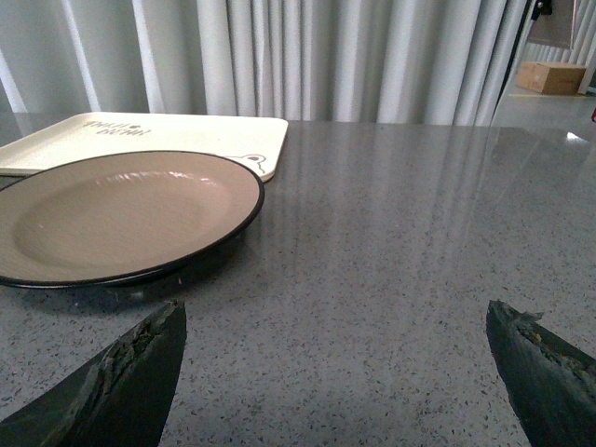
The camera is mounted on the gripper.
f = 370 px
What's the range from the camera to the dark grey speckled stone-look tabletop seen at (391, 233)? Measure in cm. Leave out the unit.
35.8
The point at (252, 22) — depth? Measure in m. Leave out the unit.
0.627
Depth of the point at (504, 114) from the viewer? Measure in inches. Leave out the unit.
27.9
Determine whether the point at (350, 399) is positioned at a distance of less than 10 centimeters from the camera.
No
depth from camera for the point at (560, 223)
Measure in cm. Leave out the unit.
38.0
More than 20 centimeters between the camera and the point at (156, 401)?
No
